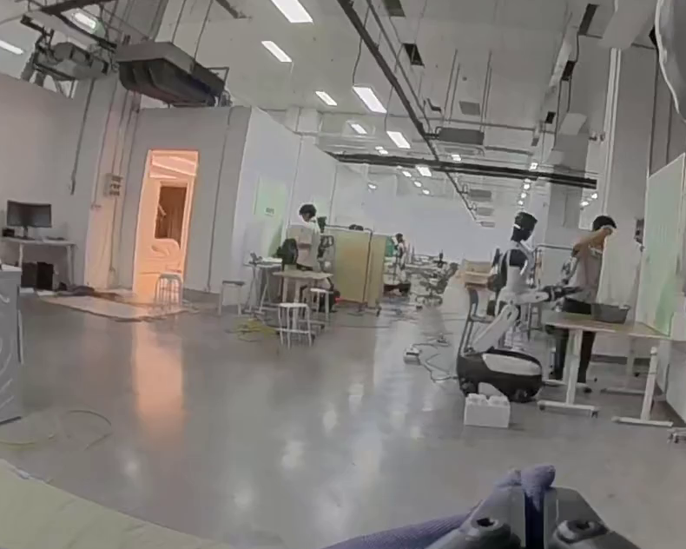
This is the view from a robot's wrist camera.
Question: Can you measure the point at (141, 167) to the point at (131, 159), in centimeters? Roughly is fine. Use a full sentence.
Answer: The distance separating the point at (141, 167) and the point at (131, 159) is roughly 23 cm.

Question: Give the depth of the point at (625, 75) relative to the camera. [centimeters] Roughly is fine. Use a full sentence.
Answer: The point at (625, 75) is at a depth of 446 cm.

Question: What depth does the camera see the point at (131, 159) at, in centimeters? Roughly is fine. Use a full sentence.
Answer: From where the picture was taken, the point at (131, 159) is about 679 cm away.

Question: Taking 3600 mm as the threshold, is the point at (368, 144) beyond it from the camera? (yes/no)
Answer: Yes.

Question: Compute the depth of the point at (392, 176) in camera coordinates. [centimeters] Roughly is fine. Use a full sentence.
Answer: Relative to the camera, the point at (392, 176) sits at a depth of 691 cm.

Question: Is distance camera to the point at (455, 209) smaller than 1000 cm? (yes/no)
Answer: Yes.

